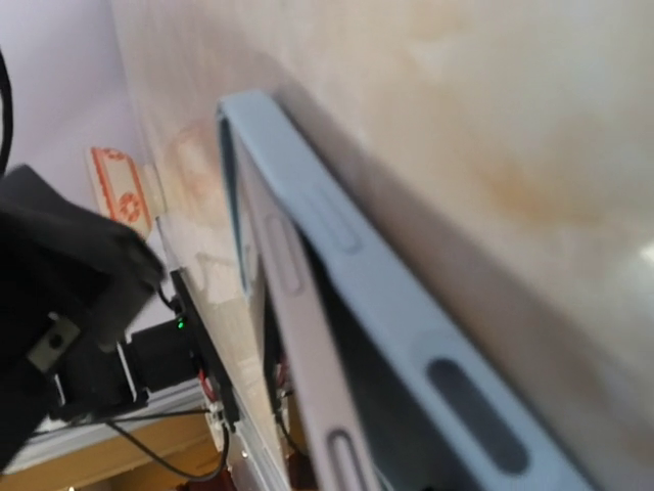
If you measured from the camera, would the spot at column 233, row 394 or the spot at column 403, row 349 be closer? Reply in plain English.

The nearer one is the spot at column 403, row 349.

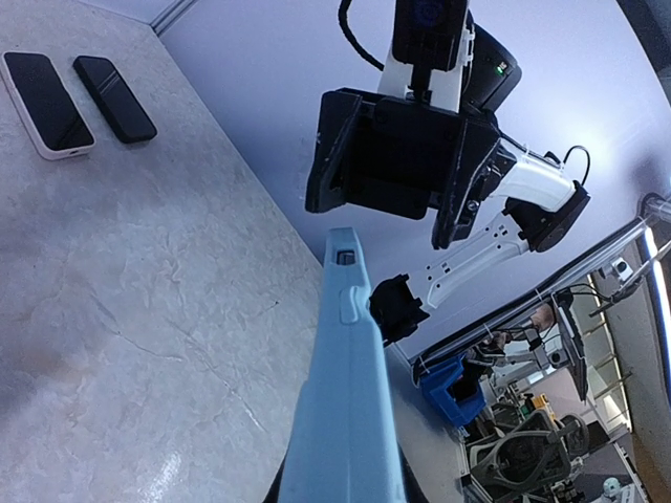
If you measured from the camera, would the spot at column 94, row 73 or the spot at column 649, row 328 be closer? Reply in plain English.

The nearer one is the spot at column 94, row 73.

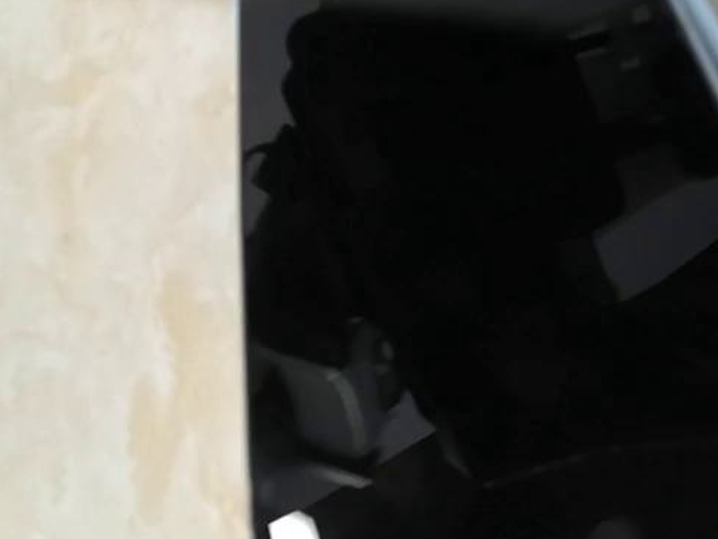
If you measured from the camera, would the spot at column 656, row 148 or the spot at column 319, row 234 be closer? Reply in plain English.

The nearer one is the spot at column 656, row 148.

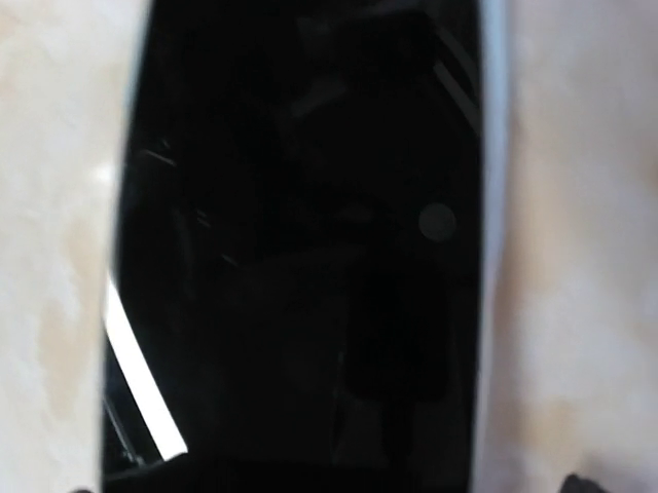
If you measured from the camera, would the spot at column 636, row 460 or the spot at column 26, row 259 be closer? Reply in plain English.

The nearer one is the spot at column 636, row 460.

